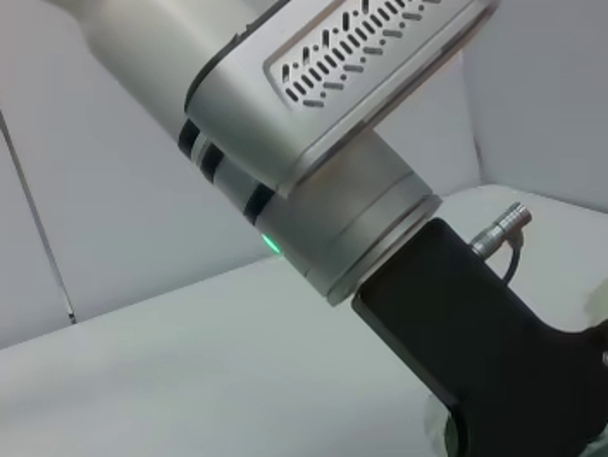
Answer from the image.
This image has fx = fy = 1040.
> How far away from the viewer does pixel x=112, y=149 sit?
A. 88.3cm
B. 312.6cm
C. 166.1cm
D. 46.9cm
A. 88.3cm
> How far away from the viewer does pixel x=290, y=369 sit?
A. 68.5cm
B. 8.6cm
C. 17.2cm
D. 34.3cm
A. 68.5cm
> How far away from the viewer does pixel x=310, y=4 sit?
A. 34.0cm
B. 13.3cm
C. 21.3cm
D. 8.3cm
A. 34.0cm
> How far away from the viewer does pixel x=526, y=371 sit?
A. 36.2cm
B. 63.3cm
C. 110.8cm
A. 36.2cm
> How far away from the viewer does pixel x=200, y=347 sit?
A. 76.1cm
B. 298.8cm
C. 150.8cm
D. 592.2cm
A. 76.1cm
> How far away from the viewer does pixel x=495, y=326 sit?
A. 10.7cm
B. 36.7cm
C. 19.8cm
B. 36.7cm
